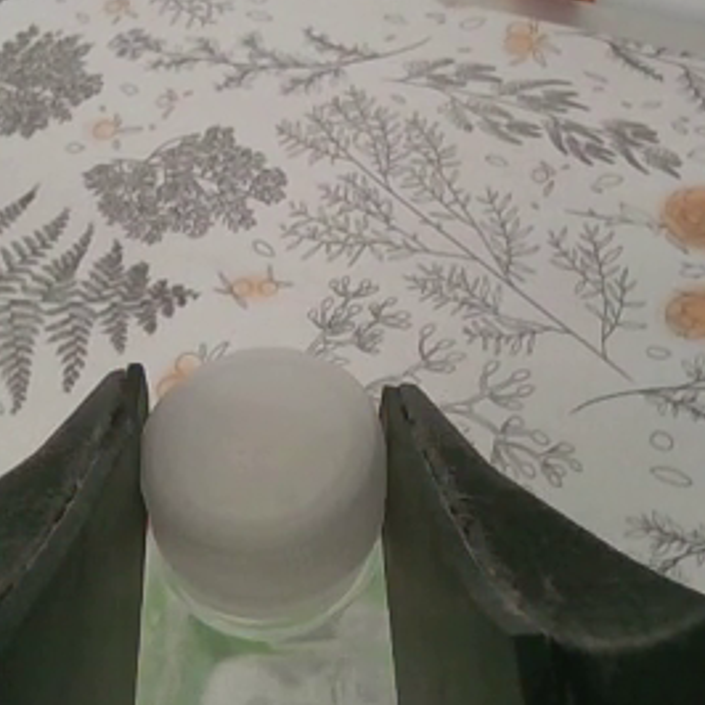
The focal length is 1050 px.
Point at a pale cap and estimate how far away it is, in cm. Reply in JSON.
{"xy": [261, 409], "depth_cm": 13.5}
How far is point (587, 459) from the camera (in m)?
0.306
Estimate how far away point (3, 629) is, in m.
0.066
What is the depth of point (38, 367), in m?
0.344
